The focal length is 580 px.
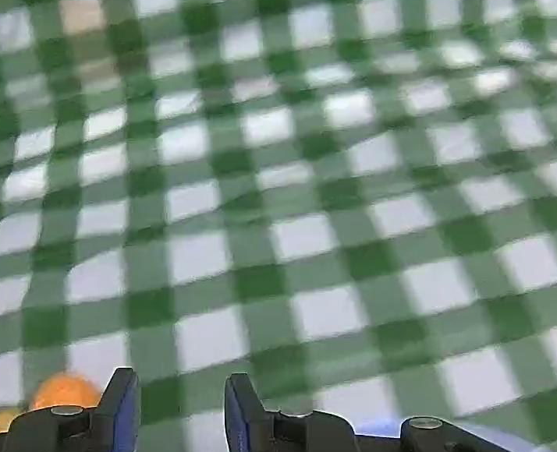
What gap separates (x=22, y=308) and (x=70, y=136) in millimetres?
177

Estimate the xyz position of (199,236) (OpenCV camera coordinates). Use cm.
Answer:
(-4.7, 0.6, 34.7)

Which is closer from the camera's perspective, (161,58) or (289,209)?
(289,209)

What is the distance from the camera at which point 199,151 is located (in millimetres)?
408

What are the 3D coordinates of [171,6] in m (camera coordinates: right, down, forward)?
(-0.082, -0.179, 0.443)

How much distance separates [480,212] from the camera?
1.112ft

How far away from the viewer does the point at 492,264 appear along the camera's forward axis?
310 mm

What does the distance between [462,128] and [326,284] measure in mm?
171

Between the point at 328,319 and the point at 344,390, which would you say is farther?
the point at 328,319

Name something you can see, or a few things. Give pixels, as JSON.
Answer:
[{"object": "pale blue plate", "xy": [519, 451]}]

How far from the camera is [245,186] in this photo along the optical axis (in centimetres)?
37.9

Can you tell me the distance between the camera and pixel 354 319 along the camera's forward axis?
11.48 inches

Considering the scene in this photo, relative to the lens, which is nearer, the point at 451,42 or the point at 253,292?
the point at 253,292

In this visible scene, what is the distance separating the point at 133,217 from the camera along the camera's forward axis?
0.37 meters

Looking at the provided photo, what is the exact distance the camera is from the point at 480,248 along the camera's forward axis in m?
0.32

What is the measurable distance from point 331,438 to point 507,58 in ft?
1.51

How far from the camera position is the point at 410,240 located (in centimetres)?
32.8

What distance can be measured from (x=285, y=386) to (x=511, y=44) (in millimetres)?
391
